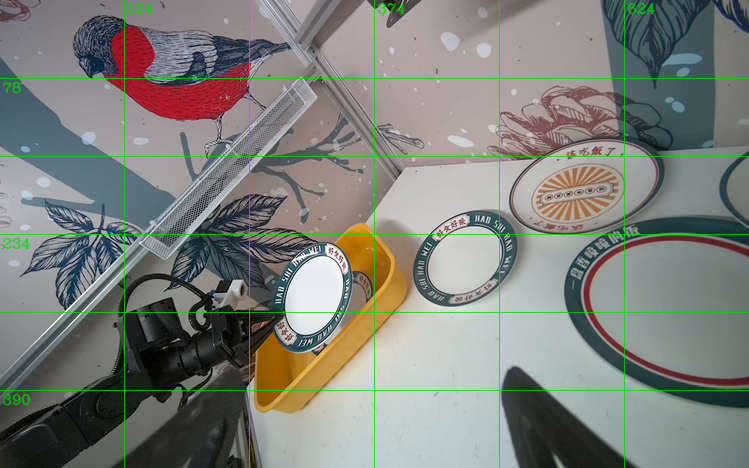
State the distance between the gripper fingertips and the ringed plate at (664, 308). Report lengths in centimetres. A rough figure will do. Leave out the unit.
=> 33
